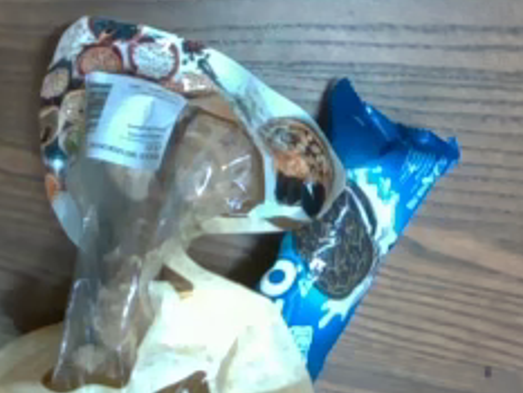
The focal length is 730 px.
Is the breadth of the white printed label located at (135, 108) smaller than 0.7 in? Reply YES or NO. NO
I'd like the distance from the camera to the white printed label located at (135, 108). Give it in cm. about 29 cm
